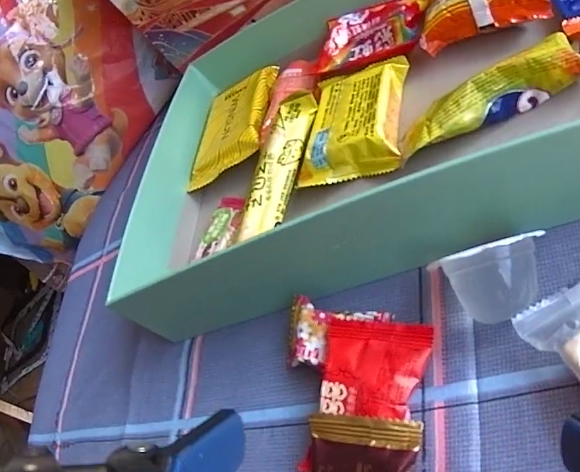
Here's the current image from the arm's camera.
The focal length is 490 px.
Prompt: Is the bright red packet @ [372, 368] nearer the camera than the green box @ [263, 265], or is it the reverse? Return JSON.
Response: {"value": "bright red packet"}

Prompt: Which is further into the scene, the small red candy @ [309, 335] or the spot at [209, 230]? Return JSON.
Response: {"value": "spot at [209, 230]"}

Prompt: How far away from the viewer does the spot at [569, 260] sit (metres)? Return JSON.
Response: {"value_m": 0.182}

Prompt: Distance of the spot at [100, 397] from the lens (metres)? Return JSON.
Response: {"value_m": 0.334}

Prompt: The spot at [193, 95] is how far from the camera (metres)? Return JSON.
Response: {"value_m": 0.402}

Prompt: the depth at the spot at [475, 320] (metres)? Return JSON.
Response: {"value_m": 0.192}

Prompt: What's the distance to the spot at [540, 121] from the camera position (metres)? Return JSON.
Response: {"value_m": 0.224}

